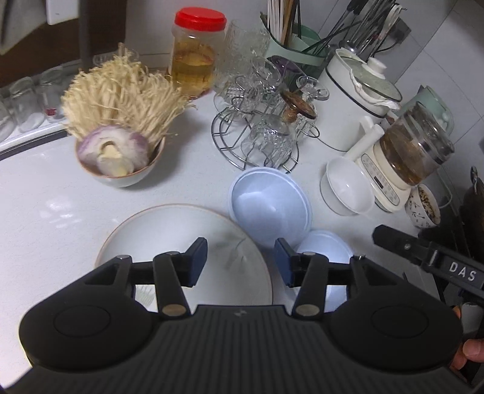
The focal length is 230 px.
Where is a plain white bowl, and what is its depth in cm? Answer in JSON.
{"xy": [268, 204], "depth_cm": 34.7}
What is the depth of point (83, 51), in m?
0.190
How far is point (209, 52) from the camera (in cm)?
35.3
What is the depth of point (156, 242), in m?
0.245
